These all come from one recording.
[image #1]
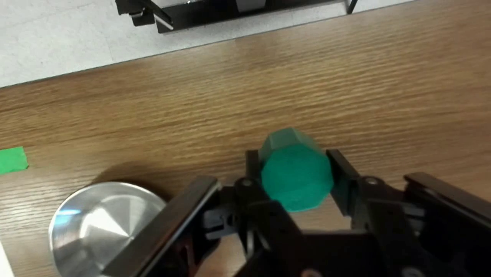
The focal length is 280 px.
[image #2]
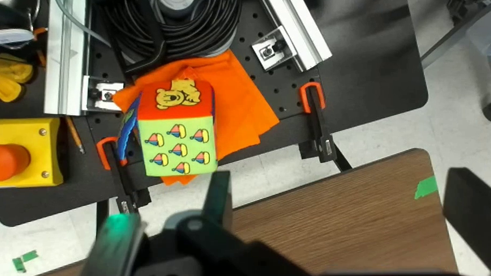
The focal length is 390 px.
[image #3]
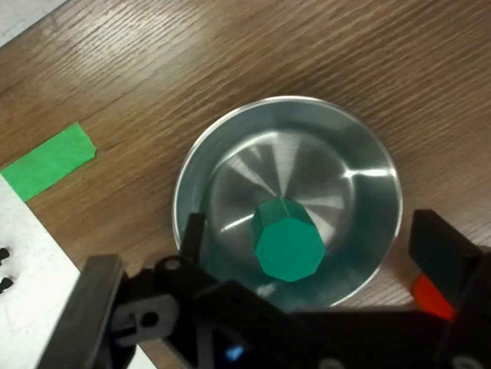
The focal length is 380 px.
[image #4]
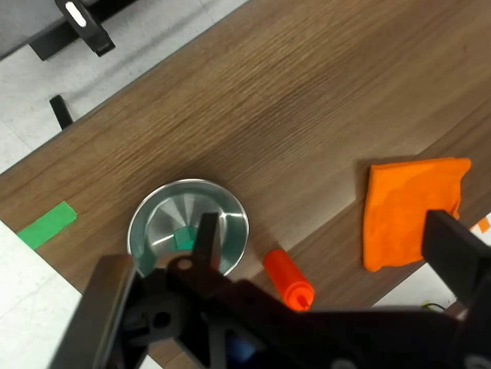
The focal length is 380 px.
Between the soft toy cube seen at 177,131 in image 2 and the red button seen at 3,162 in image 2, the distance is 197 millimeters.
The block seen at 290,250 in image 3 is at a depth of 194 millimeters.
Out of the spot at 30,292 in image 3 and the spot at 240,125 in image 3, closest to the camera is the spot at 240,125 in image 3.
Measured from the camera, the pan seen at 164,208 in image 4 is 425 millimeters away.
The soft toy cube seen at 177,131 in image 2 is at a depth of 423 millimeters.
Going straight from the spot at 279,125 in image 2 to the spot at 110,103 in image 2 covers 221 millimeters.
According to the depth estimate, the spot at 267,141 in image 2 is 549 millimeters from the camera.
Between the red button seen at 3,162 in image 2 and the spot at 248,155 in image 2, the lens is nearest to the red button seen at 3,162 in image 2.
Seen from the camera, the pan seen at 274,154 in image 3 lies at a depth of 232 millimeters.
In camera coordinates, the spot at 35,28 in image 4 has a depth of 335 millimeters.
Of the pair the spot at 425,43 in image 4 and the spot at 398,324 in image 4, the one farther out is the spot at 425,43 in image 4.
